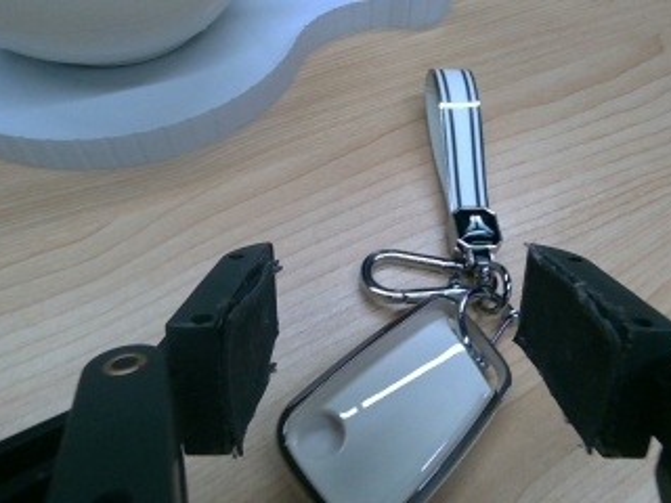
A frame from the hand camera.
camera range to the striped strap @ column 460, row 135: 17.2 centimetres
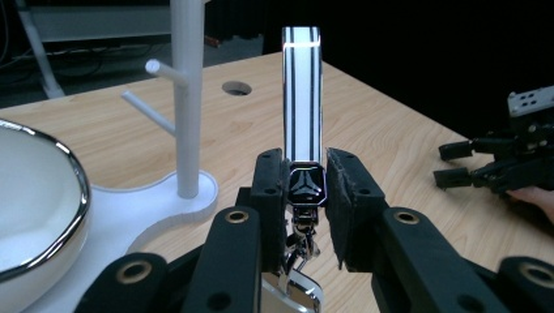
camera range to the striped strap @ column 301, row 98: 10.2 centimetres
